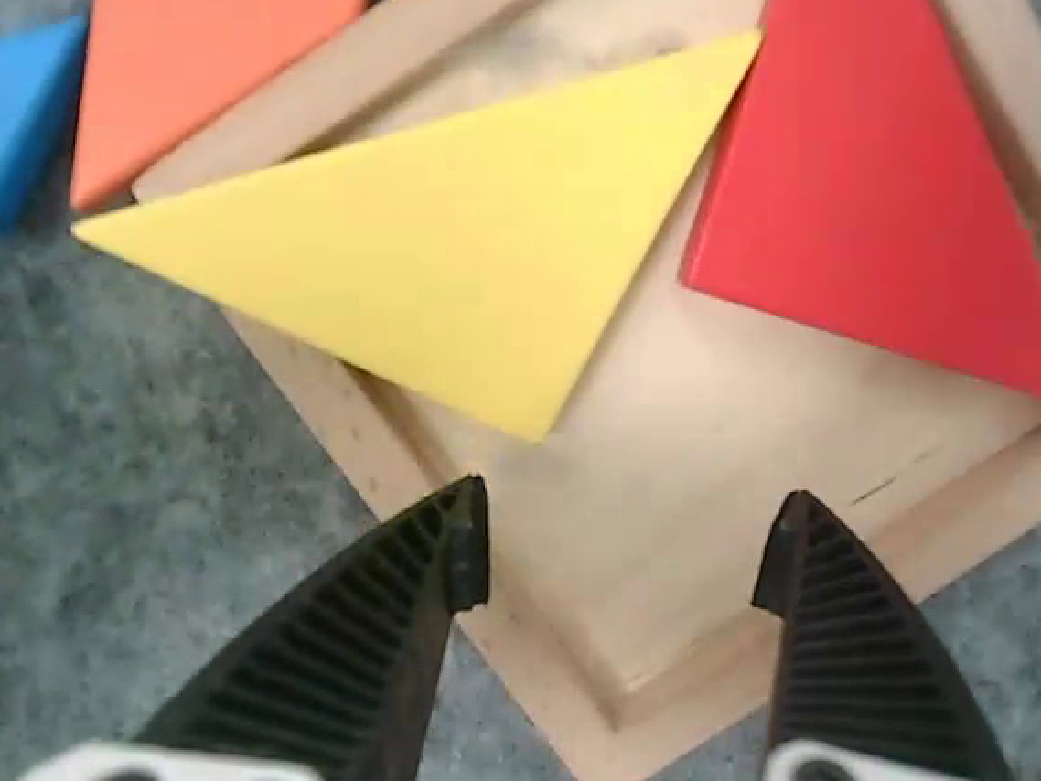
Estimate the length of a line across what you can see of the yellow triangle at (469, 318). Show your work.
Physical span ≈ 4.7 cm
Edge pixels: (415, 128), (501, 430)
Span in pixels = √((501 - 415)² + (430 - 128)²) = 314 px
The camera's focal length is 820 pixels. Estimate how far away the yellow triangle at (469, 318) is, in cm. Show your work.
Distance = focal length × physical span / span in pixels = 820 × 4.7 / 314 = 12.3 cm
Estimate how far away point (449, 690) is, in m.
0.143
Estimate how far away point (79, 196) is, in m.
0.121
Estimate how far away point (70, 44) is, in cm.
11.8
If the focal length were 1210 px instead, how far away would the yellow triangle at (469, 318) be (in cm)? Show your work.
Distance = focal length × physical span / span in pixels = 1210 × 4.7 / 314 = 18.1 cm
